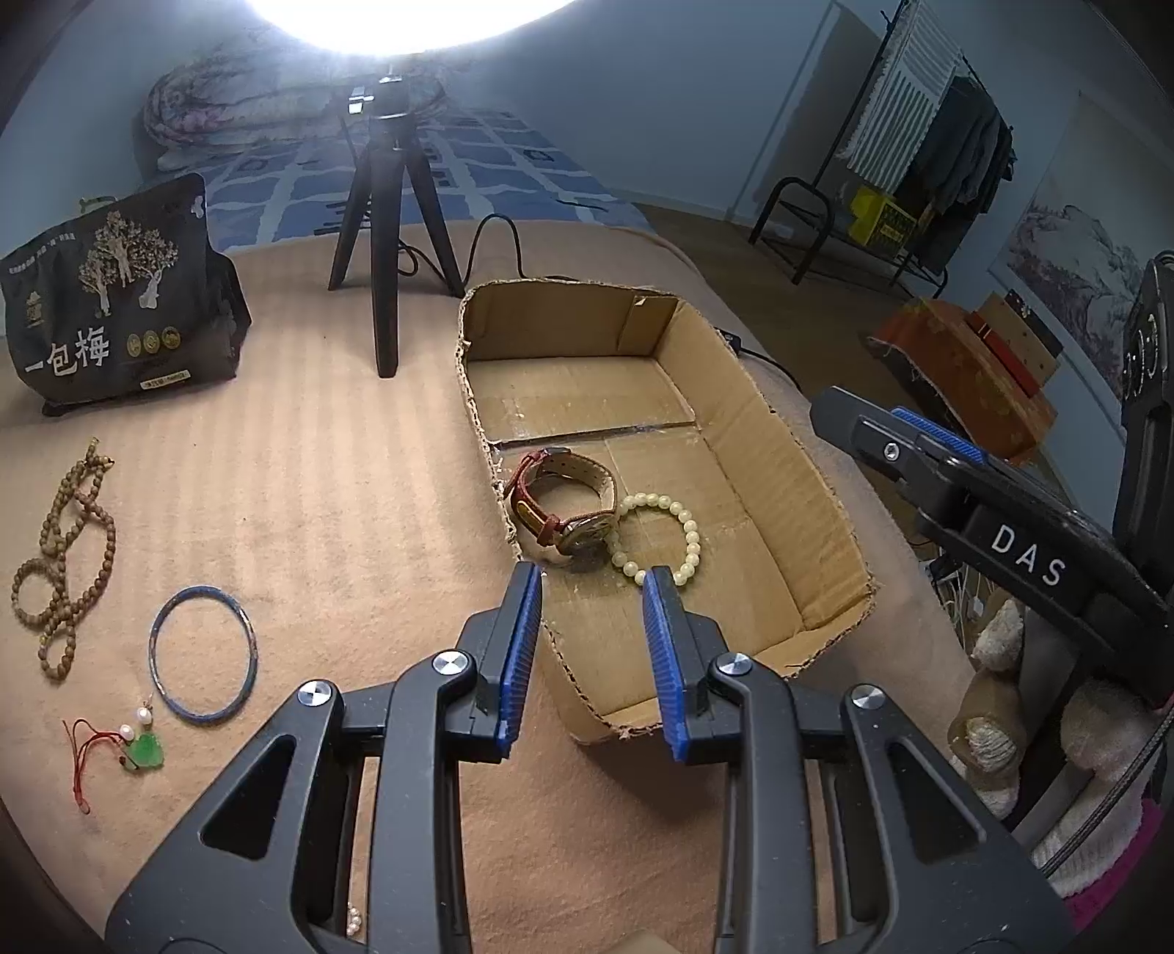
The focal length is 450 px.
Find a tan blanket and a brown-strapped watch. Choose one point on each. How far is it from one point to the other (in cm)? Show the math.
Tan blanket: pixel (315, 488), depth ≈ 21.8 cm
Brown-strapped watch: pixel (569, 534), depth ≈ 21.2 cm
Gap across the image ≈ 14.3 cm
Depth gap = 21.8 - 21.2 = 0.6 cm
Straight-line distance = sqrt(gap across the image^2 + depth gap^2) = sqrt(14.3^2 + 0.6^2) = 14.3 cm
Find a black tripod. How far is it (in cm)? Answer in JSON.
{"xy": [393, 150], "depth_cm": 21.5}
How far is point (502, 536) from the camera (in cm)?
23.3
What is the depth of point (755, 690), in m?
0.068
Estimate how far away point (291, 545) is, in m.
0.194
